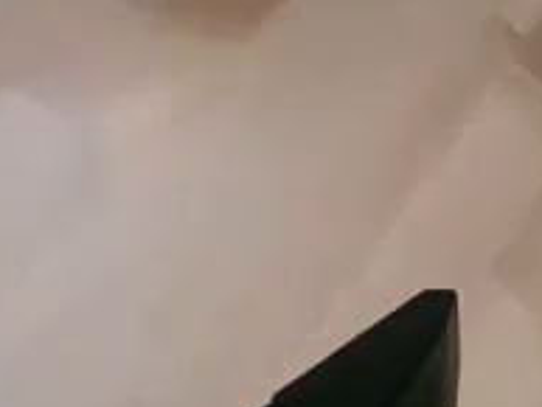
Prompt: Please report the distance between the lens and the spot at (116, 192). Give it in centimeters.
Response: 35.5

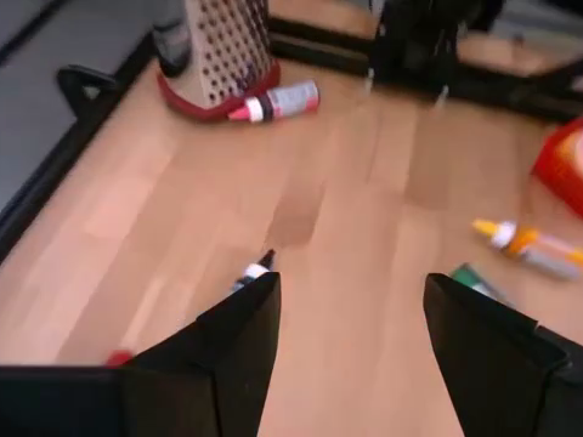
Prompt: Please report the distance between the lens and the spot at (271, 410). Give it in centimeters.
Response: 34.0

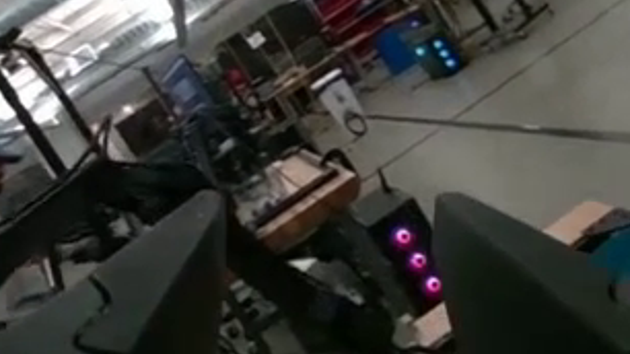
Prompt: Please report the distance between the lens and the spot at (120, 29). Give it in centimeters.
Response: 535.7

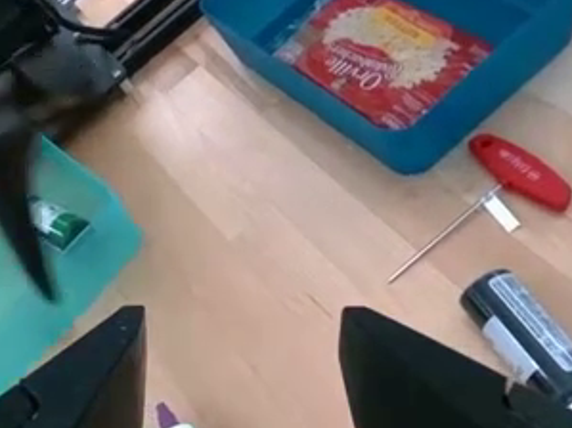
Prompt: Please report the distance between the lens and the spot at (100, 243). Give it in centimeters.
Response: 48.4

